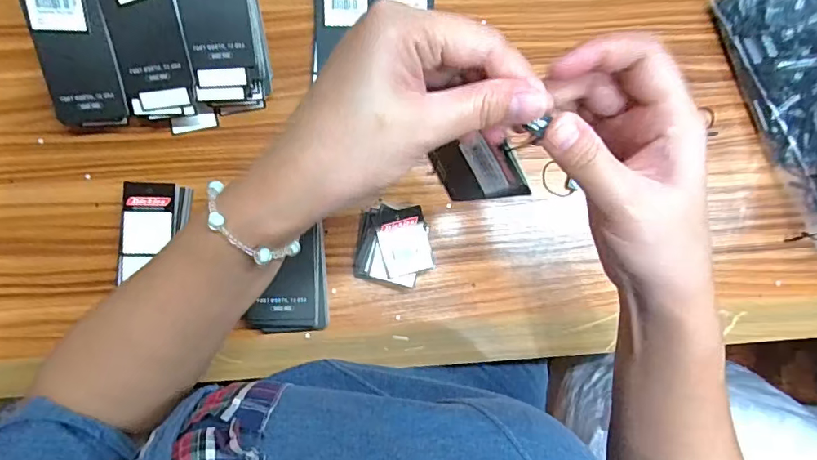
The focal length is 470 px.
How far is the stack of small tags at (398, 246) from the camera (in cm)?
37.3
